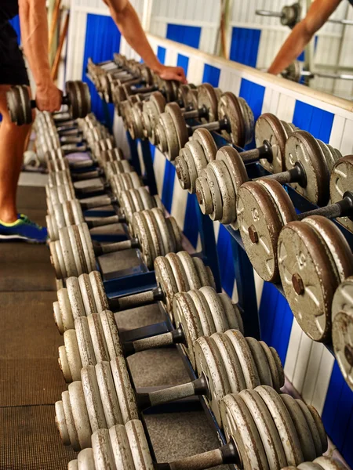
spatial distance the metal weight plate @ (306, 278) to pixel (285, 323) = 2.1 ft.
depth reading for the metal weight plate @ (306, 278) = 4.5 ft.
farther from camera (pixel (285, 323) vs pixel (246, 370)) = Pixel (285, 323).
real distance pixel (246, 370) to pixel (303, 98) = 2.1 ft.
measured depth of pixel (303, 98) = 6.2 ft.
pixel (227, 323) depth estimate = 5.8 ft.
